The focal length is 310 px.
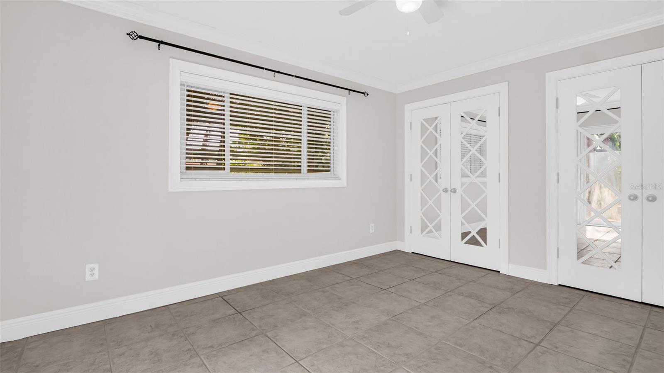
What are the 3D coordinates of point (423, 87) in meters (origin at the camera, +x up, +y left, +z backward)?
(1.40, -1.28, -4.36)

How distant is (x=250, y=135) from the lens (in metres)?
3.28

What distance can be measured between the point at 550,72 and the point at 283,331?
11.7 feet

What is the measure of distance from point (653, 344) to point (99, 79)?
172 inches

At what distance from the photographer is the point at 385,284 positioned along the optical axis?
3256mm

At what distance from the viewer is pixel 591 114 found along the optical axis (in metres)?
2.95

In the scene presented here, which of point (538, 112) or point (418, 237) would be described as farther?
point (418, 237)

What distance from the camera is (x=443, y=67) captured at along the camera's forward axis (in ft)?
12.7

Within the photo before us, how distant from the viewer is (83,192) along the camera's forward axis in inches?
92.7

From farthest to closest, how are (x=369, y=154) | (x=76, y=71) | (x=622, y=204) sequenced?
(x=369, y=154)
(x=622, y=204)
(x=76, y=71)

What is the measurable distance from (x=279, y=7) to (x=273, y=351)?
259cm

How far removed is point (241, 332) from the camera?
223cm

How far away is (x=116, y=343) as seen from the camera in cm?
208

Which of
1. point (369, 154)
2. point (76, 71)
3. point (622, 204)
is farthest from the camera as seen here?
point (369, 154)

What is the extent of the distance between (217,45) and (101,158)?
1.47 m

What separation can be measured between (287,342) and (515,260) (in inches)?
109

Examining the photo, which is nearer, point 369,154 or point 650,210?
point 650,210

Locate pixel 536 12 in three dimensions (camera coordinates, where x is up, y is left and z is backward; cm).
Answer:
(146, -171, -260)

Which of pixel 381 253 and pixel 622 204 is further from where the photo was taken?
pixel 381 253

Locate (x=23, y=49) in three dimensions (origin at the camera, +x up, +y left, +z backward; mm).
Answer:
(947, 2137, -2146)

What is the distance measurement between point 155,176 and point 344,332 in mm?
2024

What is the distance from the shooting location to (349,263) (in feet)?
13.2

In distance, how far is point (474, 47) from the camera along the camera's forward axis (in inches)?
130
